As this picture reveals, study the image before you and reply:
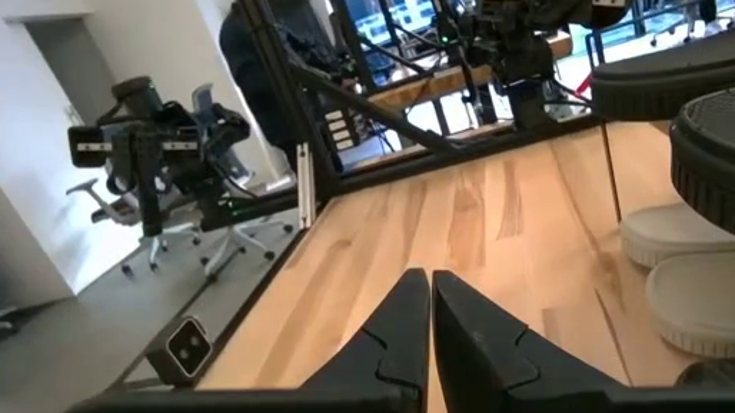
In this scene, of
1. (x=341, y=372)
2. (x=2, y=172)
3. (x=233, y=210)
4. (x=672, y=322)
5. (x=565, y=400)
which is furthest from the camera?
(x=2, y=172)

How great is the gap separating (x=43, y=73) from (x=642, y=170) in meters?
3.604

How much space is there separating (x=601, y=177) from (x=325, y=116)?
1.625ft

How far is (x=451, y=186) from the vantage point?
0.629m

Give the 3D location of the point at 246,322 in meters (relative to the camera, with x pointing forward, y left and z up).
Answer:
(0.501, 0.127, -0.123)

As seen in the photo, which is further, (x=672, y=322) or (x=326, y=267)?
(x=326, y=267)

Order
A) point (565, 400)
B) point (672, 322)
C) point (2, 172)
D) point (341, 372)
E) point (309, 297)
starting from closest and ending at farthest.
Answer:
point (565, 400) < point (341, 372) < point (672, 322) < point (309, 297) < point (2, 172)

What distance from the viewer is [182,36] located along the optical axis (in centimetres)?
331.2

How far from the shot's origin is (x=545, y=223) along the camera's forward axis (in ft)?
1.466

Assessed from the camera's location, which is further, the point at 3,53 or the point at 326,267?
the point at 3,53

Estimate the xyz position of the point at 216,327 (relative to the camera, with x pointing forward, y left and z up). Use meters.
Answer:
(0.508, 0.161, -0.131)

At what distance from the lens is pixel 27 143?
2949 millimetres

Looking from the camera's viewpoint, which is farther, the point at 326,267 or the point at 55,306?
the point at 55,306

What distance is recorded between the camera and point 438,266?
0.448 meters

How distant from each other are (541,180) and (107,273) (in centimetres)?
332.4

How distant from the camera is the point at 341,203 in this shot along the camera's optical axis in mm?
760

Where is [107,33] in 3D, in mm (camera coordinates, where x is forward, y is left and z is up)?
(3366, 1806, 1207)

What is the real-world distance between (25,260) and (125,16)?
5.697ft

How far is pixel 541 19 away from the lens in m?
0.499

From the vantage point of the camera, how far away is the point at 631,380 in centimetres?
25.5

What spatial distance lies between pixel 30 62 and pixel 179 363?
11.134 ft

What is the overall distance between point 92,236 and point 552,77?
3.330 metres

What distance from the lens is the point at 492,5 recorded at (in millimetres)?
519
